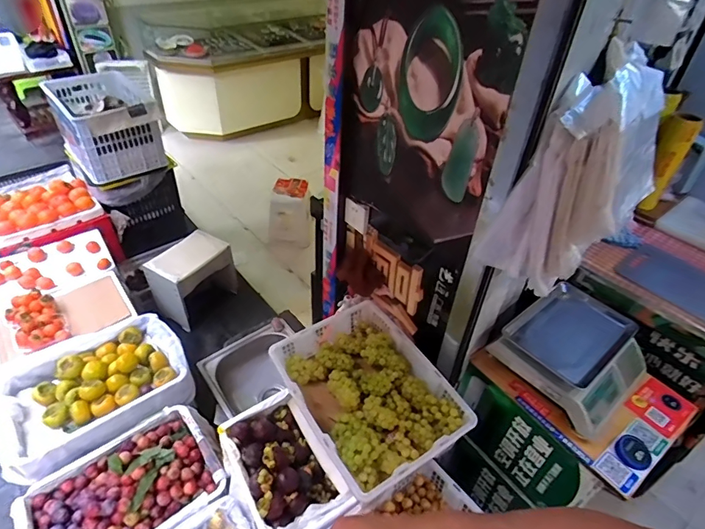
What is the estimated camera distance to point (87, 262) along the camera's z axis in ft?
6.276

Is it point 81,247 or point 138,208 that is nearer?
point 81,247

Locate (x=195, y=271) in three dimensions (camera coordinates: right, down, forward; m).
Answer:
(-0.719, 0.032, 2.021)

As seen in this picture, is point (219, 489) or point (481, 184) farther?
point (219, 489)

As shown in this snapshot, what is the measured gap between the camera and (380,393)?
118.1cm

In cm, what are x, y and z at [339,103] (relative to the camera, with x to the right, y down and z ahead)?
(-3.5, -42.2, 115.8)

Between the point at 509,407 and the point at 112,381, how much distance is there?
1.209 metres

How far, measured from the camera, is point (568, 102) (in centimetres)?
75.7

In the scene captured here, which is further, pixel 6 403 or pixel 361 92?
pixel 6 403

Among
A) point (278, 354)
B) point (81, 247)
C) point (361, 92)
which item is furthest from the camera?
point (81, 247)

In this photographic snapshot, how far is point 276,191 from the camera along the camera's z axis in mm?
2868

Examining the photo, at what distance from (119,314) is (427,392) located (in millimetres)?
1201

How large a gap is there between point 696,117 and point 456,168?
99.1cm

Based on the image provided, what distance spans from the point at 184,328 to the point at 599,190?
188.2 cm

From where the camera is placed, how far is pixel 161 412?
136.1cm

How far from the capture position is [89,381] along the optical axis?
138.8cm

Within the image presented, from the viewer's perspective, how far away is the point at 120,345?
1508 millimetres

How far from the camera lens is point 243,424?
122.2 centimetres

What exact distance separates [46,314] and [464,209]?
1450 mm

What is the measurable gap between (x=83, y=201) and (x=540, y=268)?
2023 mm

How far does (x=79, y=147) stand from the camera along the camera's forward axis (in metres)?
1.946

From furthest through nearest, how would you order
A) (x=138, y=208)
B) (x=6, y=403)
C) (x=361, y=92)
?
(x=138, y=208) > (x=6, y=403) > (x=361, y=92)

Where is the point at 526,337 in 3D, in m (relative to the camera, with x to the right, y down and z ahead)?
(0.475, 0.199, 1.209)
